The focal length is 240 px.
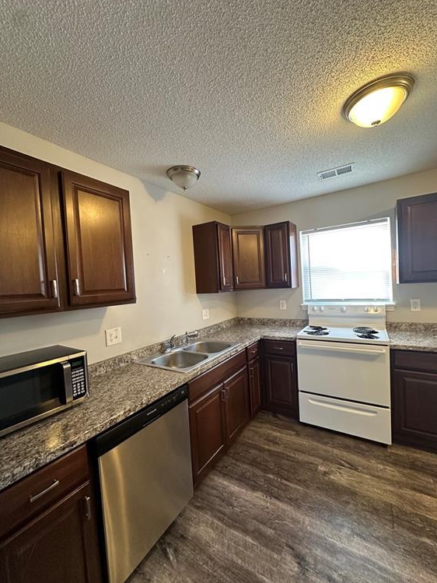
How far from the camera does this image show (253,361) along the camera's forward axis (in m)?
2.55

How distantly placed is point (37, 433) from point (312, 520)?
166 centimetres

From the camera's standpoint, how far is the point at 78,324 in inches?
67.6

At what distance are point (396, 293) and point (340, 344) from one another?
0.95 metres

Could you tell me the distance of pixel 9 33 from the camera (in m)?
0.91

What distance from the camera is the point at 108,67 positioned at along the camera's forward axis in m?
1.08

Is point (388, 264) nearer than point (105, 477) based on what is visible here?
No

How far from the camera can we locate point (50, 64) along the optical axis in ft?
3.45

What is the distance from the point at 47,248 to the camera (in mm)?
1283

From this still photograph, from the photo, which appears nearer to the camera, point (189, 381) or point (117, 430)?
point (117, 430)

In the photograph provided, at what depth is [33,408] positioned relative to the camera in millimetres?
1110

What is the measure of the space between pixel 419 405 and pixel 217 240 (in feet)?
7.75

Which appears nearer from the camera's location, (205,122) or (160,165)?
(205,122)

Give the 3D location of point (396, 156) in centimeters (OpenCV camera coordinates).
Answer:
(151, -114, 205)

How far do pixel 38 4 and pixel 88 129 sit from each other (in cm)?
69

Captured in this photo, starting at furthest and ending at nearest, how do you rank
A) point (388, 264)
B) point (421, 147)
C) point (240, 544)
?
point (388, 264)
point (421, 147)
point (240, 544)

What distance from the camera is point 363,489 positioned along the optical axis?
172cm

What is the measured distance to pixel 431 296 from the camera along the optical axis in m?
2.41

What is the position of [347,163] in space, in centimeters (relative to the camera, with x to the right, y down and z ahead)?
(113, -113, 213)

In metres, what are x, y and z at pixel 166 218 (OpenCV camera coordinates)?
(-0.53, -0.75, 2.48)

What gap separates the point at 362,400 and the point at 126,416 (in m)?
2.04

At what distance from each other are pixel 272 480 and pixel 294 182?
2.66 m

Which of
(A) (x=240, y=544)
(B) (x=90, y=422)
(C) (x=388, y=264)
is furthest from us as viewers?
(C) (x=388, y=264)
